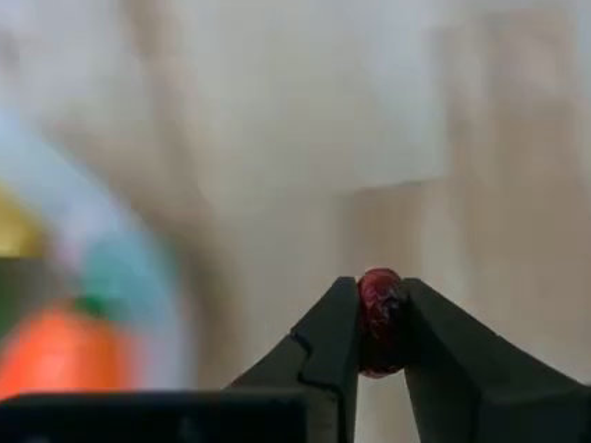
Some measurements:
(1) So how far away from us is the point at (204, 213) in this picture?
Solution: roughly 19.6 cm
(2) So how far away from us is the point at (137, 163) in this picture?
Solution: roughly 20.2 cm
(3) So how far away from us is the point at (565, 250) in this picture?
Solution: roughly 15.6 cm
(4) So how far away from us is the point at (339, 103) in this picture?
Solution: roughly 17.4 cm
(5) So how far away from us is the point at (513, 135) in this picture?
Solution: roughly 15.6 cm
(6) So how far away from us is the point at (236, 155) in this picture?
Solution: roughly 18.9 cm
